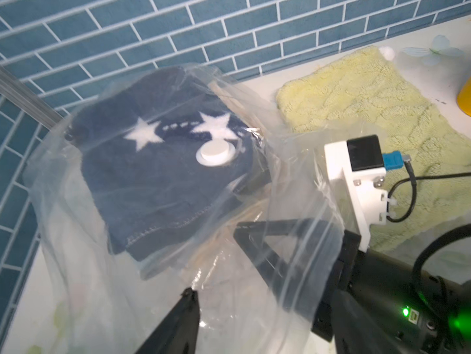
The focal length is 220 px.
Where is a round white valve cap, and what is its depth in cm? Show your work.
Pixel: (215, 153)
Edges: (196, 157), (234, 148)
Size in the image = √((234 − 196)² + (157 − 148)²) = 39 px
Real size ≈ 5.5 cm
Depth = focal length × real size ÷ size in the image = 220 × 5.5 ÷ 39 = 31.0 cm
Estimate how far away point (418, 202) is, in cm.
32.9
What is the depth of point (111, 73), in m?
0.517
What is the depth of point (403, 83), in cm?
40.9
